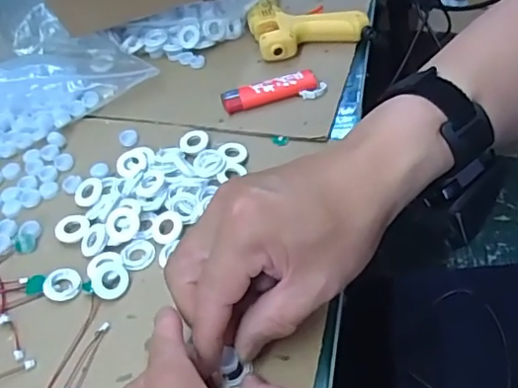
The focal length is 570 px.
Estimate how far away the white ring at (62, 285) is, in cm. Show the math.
Endpoints: (42, 285), (81, 285)
True size ~ 2.5 cm
Apparent size = 81 - 42 = 39 px
Distance = focal length * true size / apparent size = 570 * 2.5 / 39 = 36.5 cm
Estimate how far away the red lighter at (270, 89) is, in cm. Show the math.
Endpoints: (223, 105), (317, 78)
True size ~ 8.3 cm
Apparent size = sqrt((317 - 223)**2 + (105 - 78)**2) = 98 px
Distance = focal length * true size / apparent size = 570 * 8.3 / 98 = 48.3 cm
